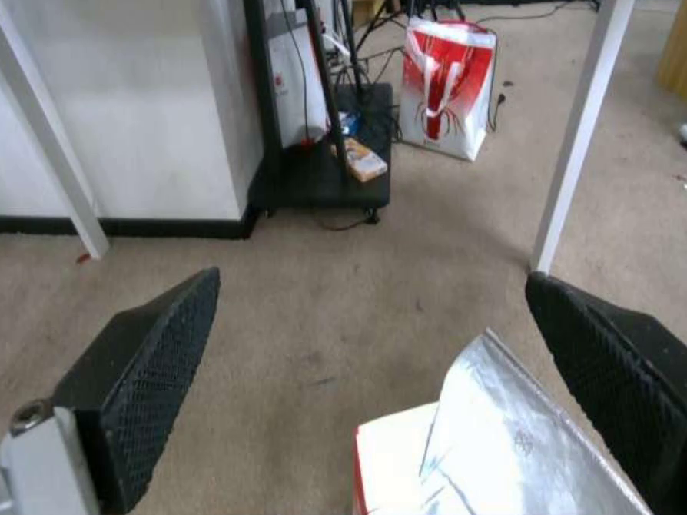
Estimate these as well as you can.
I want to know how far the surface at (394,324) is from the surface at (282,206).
43.5 cm
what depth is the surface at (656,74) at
164.0 cm
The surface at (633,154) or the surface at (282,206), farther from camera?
The surface at (633,154)
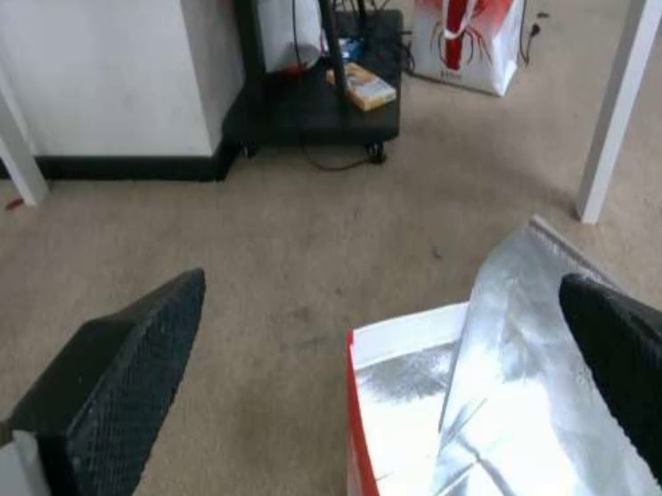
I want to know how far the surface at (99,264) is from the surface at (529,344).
78.5 cm
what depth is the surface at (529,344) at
37.4 cm
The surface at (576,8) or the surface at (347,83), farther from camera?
The surface at (576,8)
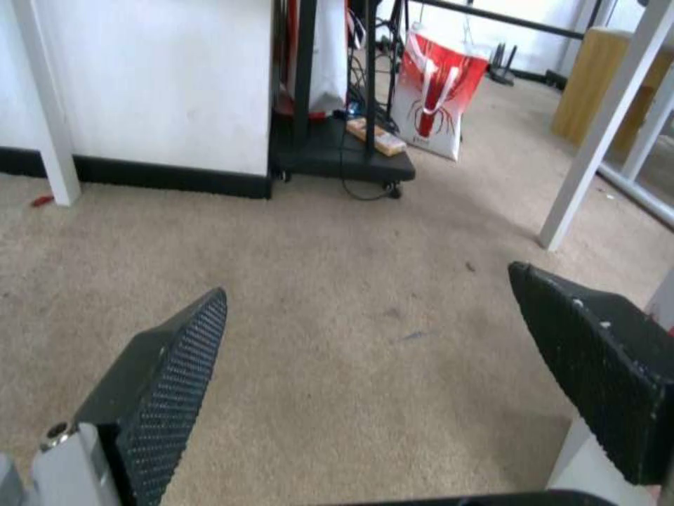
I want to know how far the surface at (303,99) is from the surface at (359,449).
66.2 cm
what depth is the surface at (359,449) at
46.7 cm
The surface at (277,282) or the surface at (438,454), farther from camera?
The surface at (277,282)
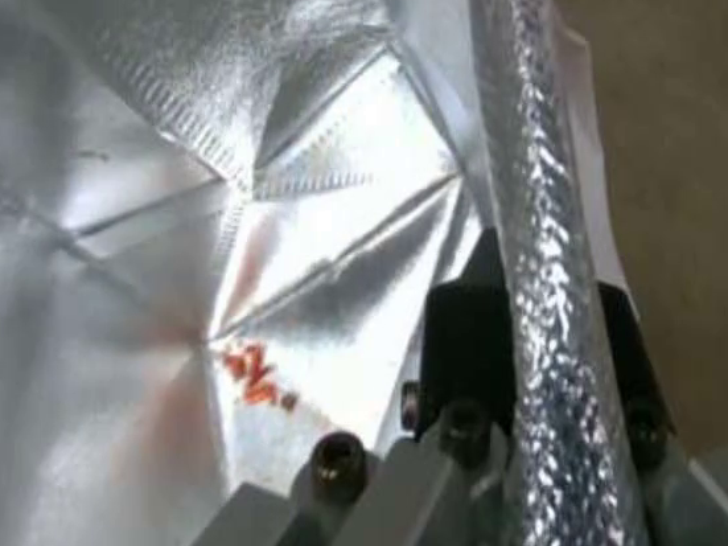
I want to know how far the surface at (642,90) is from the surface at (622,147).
6.0 cm
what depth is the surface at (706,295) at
43.8 cm
